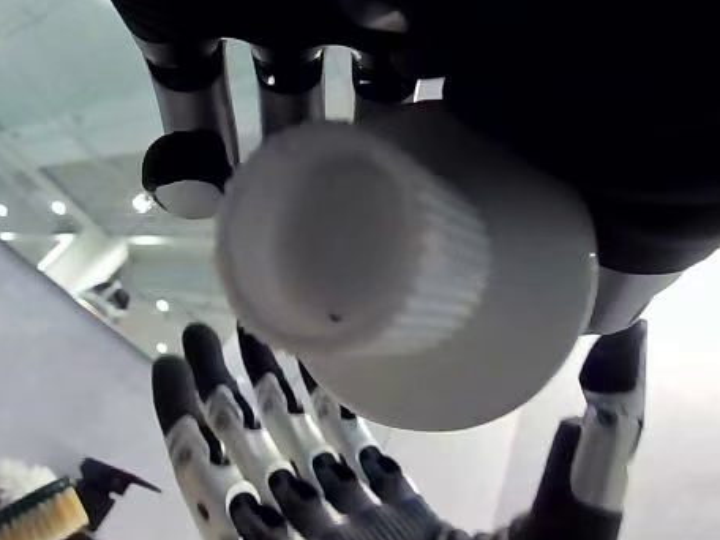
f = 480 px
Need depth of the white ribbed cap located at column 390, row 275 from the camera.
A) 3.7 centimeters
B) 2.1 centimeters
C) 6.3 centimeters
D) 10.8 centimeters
C
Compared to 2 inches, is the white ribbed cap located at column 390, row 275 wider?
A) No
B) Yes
A
